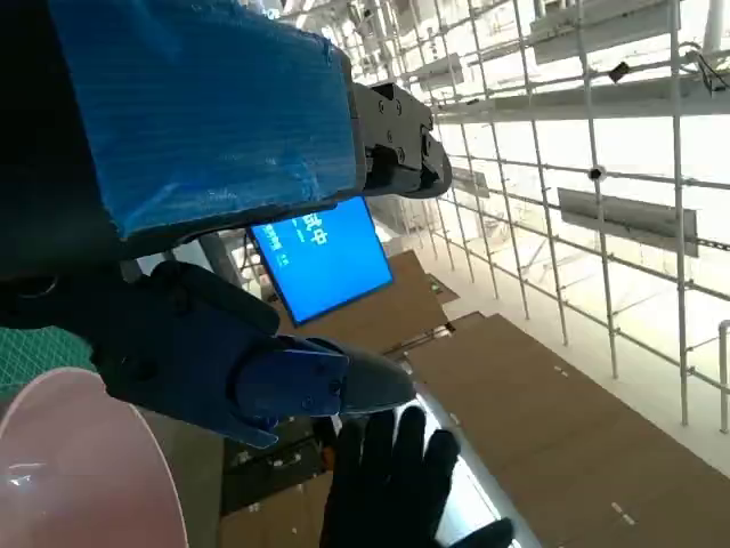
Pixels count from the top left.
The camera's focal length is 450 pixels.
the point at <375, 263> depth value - 134.9cm.
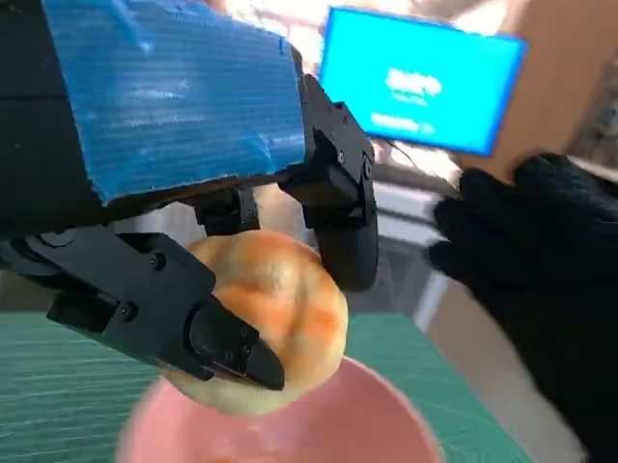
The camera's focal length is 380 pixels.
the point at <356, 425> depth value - 29.9cm.
